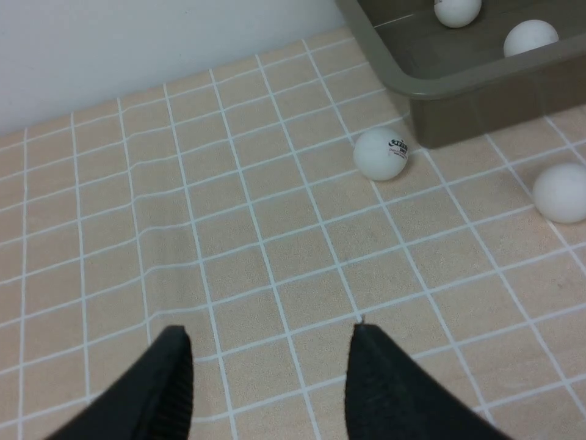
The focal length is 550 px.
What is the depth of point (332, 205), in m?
0.417
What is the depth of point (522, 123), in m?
0.427
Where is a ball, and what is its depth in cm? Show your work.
Position in the image: (567, 185)
Endpoints: (567, 163), (567, 223)
Size in pixels = 223 − 163 = 60 px
Real size ≈ 3.8 cm
Distance from the camera = focal length × real size / size in pixels = 550 × 3.8 / 60 = 34.8 cm
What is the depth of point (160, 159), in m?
0.482
